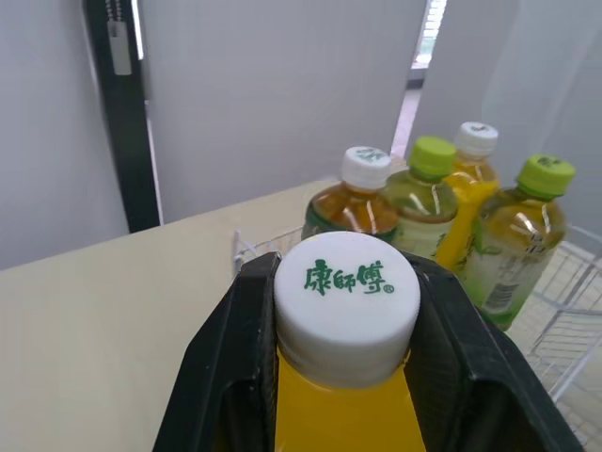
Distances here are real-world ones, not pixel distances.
Straight-line distance, point x=253, y=276 to point x=224, y=347: 0.02 m.
Straight-line distance, point x=190, y=141 to point x=100, y=194: 0.20 m.
Straight-line distance, point x=105, y=127 to point x=451, y=294: 0.69 m.
Point x=451, y=294 sits 0.07 m from the camera.
Measured from the camera, point x=190, y=141 sits behind point x=224, y=347 by 0.69 m.
